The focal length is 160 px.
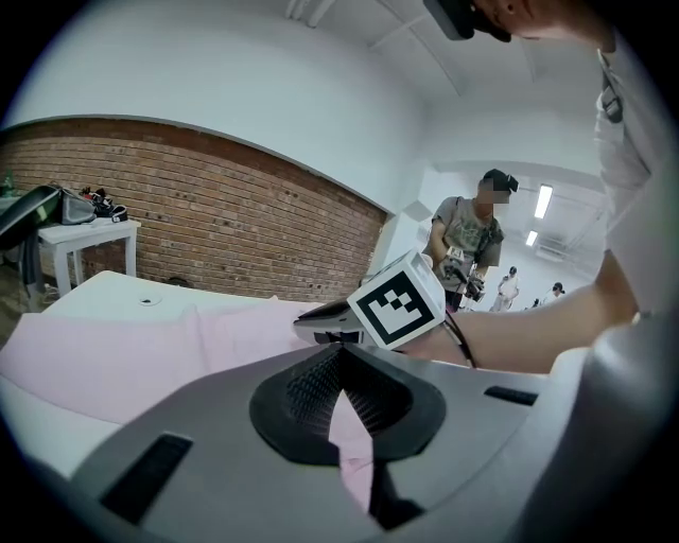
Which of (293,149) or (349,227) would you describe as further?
(349,227)

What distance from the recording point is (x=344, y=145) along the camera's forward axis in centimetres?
114.7

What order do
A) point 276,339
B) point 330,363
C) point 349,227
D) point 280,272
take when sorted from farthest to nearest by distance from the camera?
point 349,227 > point 280,272 > point 276,339 > point 330,363

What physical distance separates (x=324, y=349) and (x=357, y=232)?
1622mm

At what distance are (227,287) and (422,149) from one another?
2521mm

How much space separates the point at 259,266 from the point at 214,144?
987mm

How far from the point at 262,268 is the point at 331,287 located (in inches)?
29.20

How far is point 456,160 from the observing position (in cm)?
123.4

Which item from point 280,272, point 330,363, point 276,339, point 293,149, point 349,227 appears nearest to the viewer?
point 330,363

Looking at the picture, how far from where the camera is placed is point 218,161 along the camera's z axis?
0.833 metres

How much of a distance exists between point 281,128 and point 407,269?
4.286 ft

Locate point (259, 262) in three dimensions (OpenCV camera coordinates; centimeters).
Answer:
(-65.7, -3.2, 123.0)

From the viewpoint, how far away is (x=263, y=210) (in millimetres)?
1125

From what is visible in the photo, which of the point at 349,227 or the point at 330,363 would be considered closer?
the point at 330,363

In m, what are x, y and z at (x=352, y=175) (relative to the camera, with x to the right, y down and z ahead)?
(0.113, -0.792, 1.282)

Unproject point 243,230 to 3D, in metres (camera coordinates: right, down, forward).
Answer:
(-0.727, -0.271, 1.091)

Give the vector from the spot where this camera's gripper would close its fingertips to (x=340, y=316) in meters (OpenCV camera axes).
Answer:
(-0.008, 0.008, 0.081)

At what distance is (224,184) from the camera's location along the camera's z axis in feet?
2.995

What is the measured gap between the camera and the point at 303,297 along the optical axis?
1564mm

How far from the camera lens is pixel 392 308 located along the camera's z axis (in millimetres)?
134

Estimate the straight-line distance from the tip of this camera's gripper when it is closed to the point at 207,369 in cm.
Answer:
21.4

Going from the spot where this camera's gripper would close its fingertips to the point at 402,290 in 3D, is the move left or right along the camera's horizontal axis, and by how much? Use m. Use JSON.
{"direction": "right", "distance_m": 0.045}

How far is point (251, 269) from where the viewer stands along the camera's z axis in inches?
47.87

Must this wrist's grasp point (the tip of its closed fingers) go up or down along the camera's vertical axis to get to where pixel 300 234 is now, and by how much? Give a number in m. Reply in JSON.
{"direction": "up", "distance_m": 0.326}

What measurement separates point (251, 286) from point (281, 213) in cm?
66.1

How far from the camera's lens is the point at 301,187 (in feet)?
3.995

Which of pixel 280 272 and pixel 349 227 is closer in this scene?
pixel 280 272
